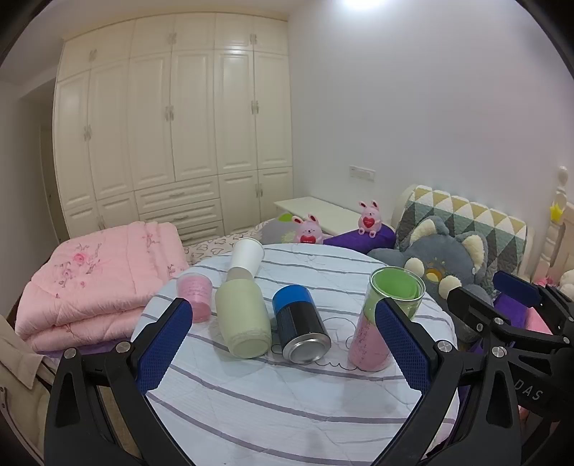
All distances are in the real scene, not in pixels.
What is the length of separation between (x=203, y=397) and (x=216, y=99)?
2.101 metres

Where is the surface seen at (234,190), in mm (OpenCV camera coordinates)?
(-461, -438, 2057)

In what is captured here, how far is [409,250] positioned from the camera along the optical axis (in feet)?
2.769

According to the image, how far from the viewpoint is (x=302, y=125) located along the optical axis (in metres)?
1.924

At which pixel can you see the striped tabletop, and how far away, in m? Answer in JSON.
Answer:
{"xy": [287, 412], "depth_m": 0.196}

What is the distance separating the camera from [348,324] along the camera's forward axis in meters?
0.329

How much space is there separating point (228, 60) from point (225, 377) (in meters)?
2.288

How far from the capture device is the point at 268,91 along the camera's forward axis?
6.044 ft

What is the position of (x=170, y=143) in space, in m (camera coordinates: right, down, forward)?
(-0.972, -0.802, 1.618)

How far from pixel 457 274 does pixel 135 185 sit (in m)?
2.232

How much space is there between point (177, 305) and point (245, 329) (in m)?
0.186

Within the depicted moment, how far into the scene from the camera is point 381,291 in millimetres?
205

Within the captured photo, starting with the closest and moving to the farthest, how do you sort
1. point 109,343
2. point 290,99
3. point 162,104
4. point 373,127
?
point 109,343, point 373,127, point 162,104, point 290,99

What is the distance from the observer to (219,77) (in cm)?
158.3

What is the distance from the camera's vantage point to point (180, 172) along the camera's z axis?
175.5cm

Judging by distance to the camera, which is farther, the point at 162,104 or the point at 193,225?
the point at 193,225

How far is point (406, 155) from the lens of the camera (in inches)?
43.70

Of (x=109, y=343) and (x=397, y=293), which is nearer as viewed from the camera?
(x=397, y=293)
